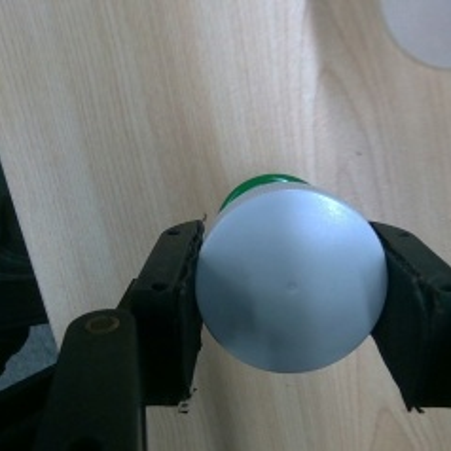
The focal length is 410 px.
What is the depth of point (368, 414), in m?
0.18
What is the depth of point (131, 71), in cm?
15.8
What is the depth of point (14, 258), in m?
0.28
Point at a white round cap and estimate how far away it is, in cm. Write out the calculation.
Position in the image: (290, 279)
Edges: (206, 237), (374, 321)
Size in pixels = sqrt((374 - 206)^2 + (321 - 237)^2) = 188 px
Physical size: about 4.0 cm
Distance = focal length * physical size / size in pixels = 410 * 4.0 / 188 = 8.7 cm
